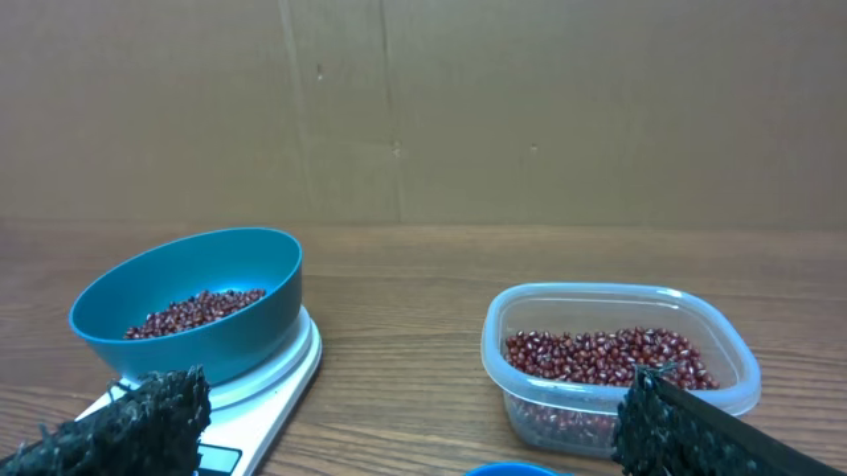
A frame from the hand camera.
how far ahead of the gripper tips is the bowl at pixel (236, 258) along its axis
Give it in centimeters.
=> 29.3
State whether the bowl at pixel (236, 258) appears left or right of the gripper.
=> left
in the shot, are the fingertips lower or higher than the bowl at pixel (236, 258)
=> lower
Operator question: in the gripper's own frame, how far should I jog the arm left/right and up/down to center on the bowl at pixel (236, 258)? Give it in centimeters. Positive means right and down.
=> [-17.9, 12.0]
